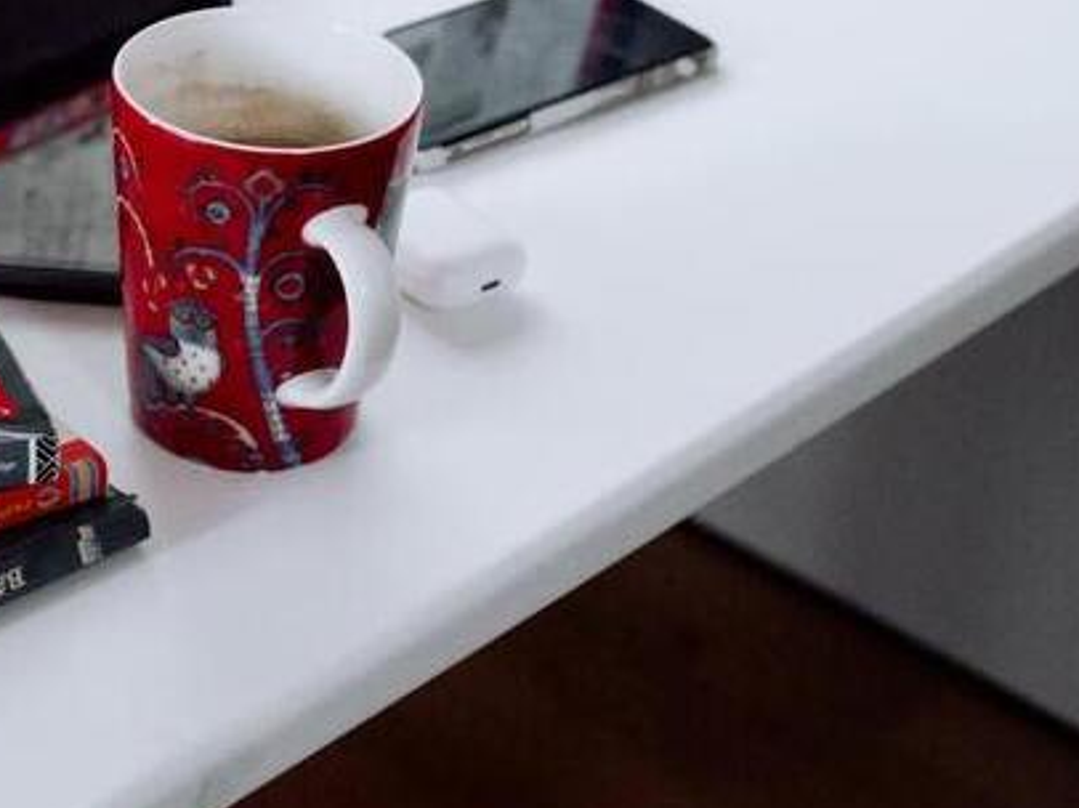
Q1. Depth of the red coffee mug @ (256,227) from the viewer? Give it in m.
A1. 1.27 metres

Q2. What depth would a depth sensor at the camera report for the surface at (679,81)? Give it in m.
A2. 1.53 metres

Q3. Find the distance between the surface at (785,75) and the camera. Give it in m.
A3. 1.54 metres

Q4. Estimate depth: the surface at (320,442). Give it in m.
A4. 1.32 metres

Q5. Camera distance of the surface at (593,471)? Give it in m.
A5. 1.32 metres

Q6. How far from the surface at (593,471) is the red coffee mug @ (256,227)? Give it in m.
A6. 0.15 metres

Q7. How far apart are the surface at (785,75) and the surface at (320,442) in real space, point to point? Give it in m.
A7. 0.31 metres

